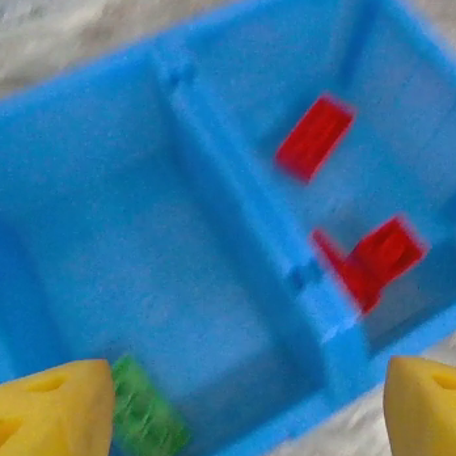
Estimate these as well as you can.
Q: Where should a robot be, right or left of the studded red plastic brick located at 321,127, to pull it away from the side edge of the picture it's nearest?
A: Left.
Q: With the camera turned upside down around its lens axis, which side of the studded red plastic brick located at 321,127 would the green brick located at 150,431 be on, right or left?
A: Right.
Q: Seen from the wrist camera, should the robot steer its gripper left or right to retreat from the green brick located at 150,431?
A: Right.
